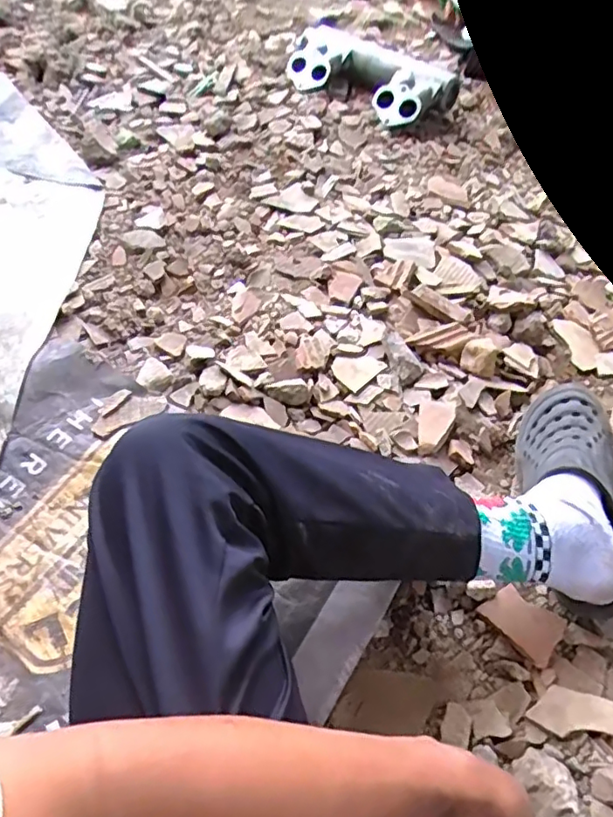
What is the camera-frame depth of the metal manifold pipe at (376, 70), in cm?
118.3
